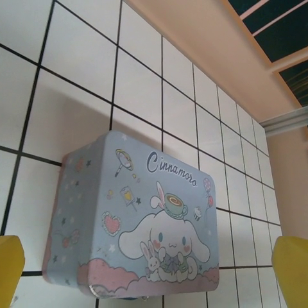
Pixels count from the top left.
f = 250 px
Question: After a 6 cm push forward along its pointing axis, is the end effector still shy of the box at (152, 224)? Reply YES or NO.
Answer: YES

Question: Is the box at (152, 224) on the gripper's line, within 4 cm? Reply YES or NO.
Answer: NO

